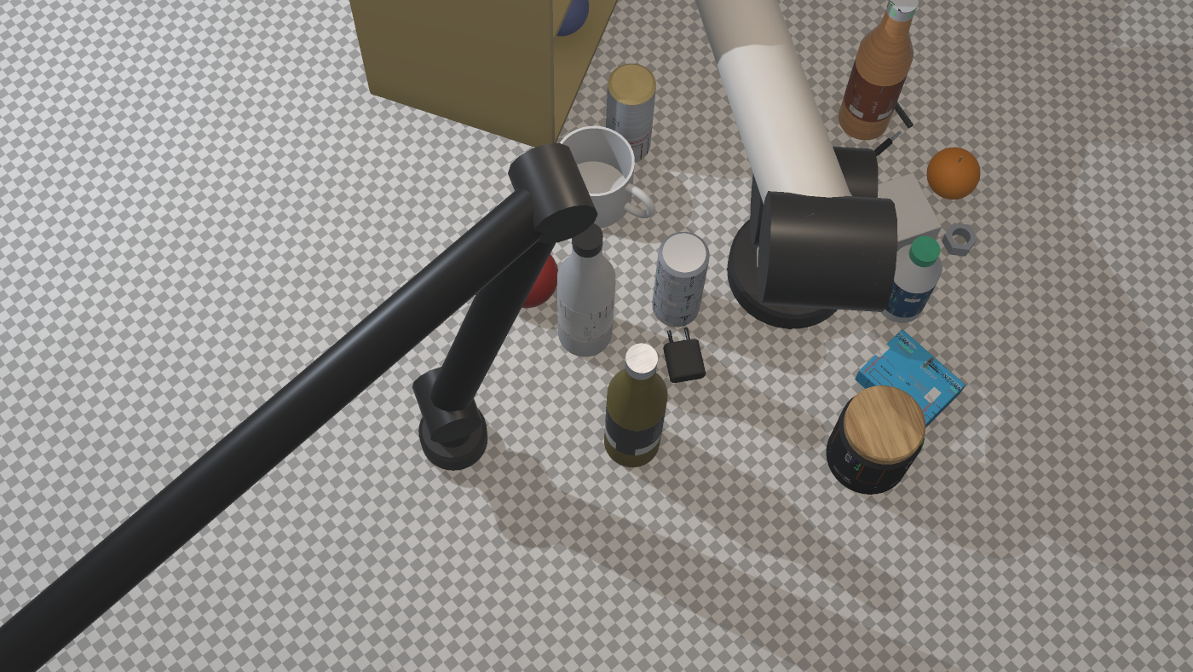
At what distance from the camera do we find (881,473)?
59.23 inches

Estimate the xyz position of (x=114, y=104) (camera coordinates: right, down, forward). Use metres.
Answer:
(-0.567, -0.272, 1.749)

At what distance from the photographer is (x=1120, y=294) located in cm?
167.4

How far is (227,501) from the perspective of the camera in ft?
3.654

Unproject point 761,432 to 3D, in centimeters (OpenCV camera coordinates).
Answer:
(17.7, 10.4, 160.1)

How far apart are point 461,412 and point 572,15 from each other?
536mm

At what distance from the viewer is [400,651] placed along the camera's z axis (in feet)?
4.926

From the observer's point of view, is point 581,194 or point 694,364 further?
point 694,364

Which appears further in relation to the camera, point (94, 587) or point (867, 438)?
point (867, 438)

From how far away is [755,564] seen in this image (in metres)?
1.543

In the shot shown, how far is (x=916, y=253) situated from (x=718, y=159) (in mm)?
295

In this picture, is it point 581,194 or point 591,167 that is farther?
point 591,167

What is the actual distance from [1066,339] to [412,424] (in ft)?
2.385

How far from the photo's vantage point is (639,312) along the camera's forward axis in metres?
1.655

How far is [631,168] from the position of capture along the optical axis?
1.639 metres

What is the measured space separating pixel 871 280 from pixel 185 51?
0.905 metres

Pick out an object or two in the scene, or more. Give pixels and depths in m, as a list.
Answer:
- plug (683, 359): 1.613 m

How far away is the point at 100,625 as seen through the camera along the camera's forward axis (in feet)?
4.942
